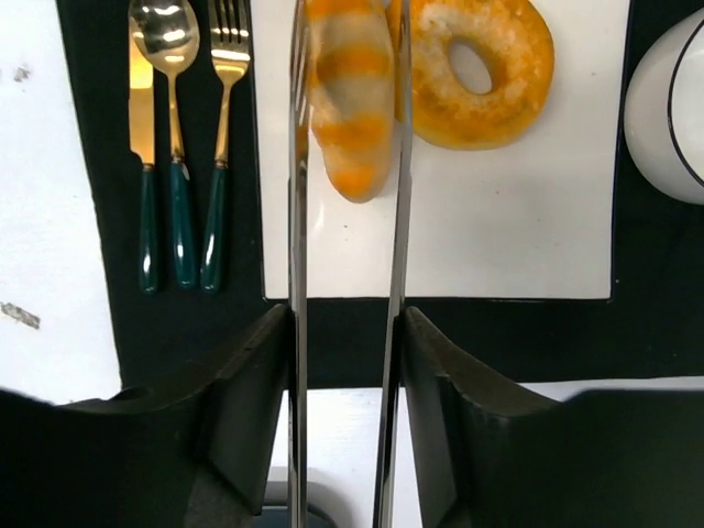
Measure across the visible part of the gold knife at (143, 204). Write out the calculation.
True size ≈ 15.2 cm
Edge pixels: (140, 51), (146, 292)
Size in the image = √((146 − 140)² + (292 − 51)²) = 241 px
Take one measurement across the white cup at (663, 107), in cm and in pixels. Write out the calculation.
True size ≈ 8.5 cm
Edge pixels: (663, 34), (663, 193)
Size in the image = 193 − 34 = 159 px
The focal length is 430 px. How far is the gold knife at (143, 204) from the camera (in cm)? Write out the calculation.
Depth = focal length × true size ÷ size in the image = 430 × 15.2 ÷ 241 = 27.1 cm
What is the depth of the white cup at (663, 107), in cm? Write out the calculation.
Depth = focal length × true size ÷ size in the image = 430 × 8.5 ÷ 159 = 23.0 cm
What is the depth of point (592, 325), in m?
0.269
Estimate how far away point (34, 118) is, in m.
0.284
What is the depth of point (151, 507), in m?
0.061
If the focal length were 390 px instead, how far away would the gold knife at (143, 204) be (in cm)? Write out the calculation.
Depth = focal length × true size ÷ size in the image = 390 × 15.2 ÷ 241 = 24.6 cm
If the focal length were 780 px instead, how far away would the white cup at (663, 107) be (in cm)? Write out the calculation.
Depth = focal length × true size ÷ size in the image = 780 × 8.5 ÷ 159 = 41.7 cm
